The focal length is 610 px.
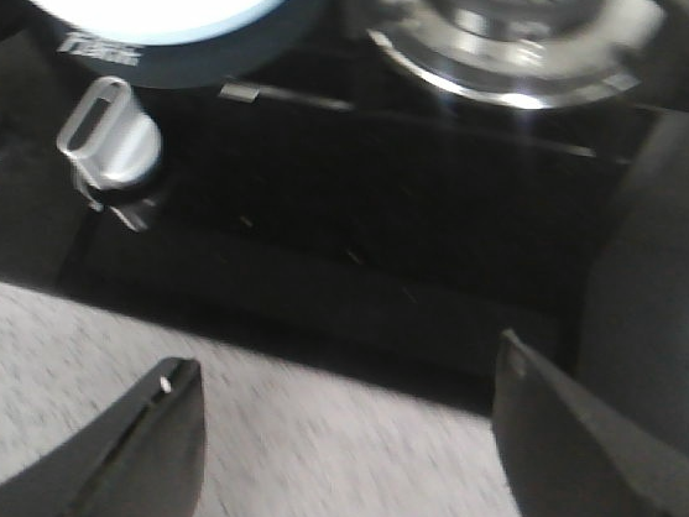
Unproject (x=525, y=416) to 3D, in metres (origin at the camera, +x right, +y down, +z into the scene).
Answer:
(0.029, 0.025, 0.101)

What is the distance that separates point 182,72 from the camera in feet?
1.056

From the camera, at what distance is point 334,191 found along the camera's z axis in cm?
29.0

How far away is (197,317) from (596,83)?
0.221 metres

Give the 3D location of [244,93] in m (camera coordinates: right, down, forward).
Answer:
(-0.052, -0.086, 0.315)

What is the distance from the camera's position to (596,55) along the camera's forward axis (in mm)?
302

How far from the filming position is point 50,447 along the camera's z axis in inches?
10.08

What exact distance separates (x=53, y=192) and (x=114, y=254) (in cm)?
5.0

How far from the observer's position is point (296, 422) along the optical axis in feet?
0.836

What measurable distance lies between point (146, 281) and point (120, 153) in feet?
0.194

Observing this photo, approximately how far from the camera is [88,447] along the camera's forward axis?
0.273 feet

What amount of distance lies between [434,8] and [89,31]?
0.184 m

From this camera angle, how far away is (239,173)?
0.973ft

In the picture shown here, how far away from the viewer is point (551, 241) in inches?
10.79

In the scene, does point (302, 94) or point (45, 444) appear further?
point (302, 94)

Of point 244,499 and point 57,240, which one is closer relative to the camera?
point 244,499

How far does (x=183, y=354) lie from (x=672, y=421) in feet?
0.656

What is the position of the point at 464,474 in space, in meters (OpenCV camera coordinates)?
(0.047, 0.084, 0.244)

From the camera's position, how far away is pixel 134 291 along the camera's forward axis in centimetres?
27.7

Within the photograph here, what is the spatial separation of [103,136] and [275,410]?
13.9cm
